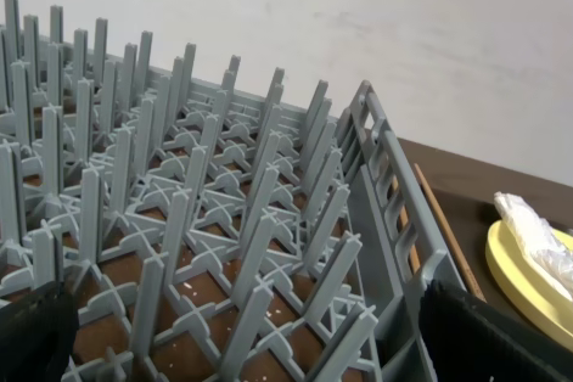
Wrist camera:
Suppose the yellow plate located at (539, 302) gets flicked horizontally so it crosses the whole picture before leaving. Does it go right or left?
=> left
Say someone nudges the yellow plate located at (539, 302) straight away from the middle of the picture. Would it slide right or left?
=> right
